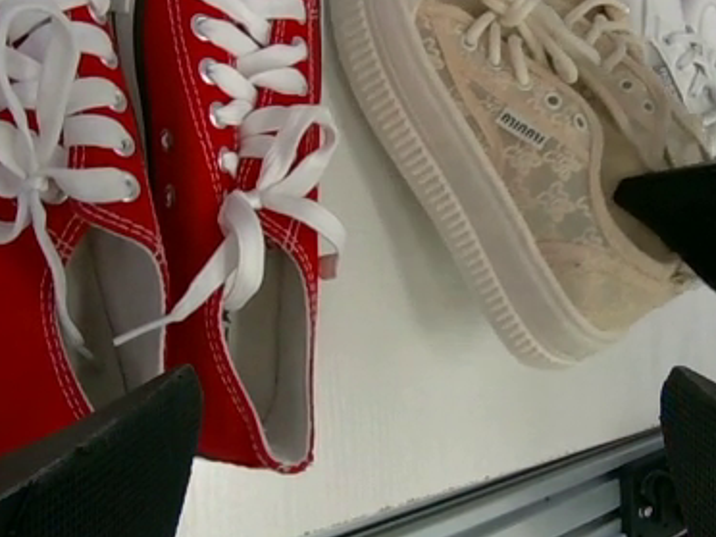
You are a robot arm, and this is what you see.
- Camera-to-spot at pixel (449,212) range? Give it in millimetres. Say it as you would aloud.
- Three hundred forty-nine millimetres.
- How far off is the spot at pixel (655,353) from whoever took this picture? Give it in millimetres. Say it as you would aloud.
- Five hundred eighty-four millimetres.
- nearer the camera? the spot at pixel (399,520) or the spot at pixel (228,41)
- The spot at pixel (228,41).
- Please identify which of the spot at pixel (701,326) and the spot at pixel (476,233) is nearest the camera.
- The spot at pixel (476,233).
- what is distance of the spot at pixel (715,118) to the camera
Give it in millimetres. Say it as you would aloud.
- Four hundred ninety-four millimetres.
